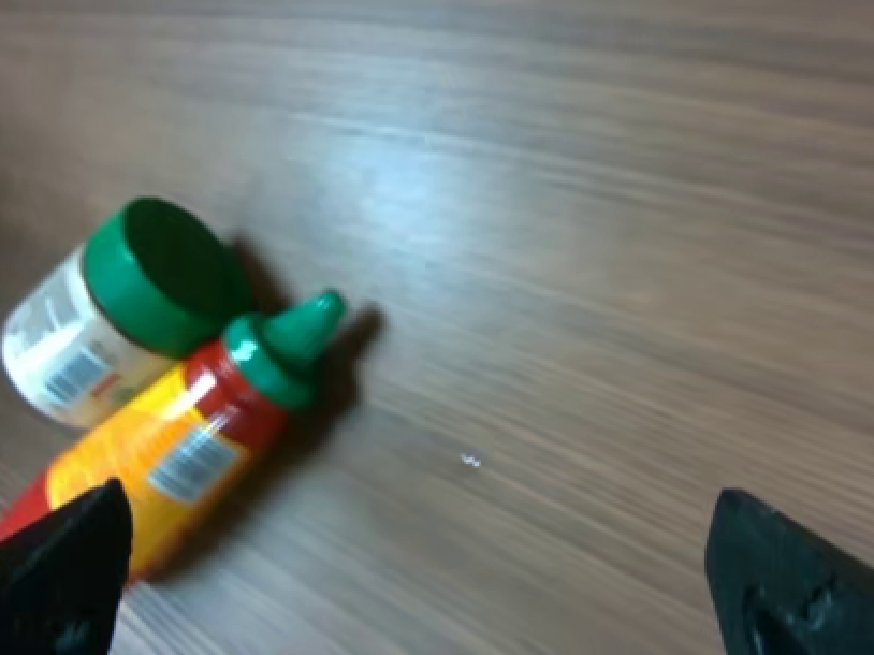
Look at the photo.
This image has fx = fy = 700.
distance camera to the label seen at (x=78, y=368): 26.9 cm
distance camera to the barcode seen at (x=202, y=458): 25.8 cm
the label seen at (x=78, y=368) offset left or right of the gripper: 13.3 cm to the left
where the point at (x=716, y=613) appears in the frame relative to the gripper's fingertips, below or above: below
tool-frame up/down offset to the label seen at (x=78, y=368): 7.6 cm down
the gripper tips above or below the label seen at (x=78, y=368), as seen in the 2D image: below
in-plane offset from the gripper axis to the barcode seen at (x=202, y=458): 8.1 cm to the left / 10.1 cm down
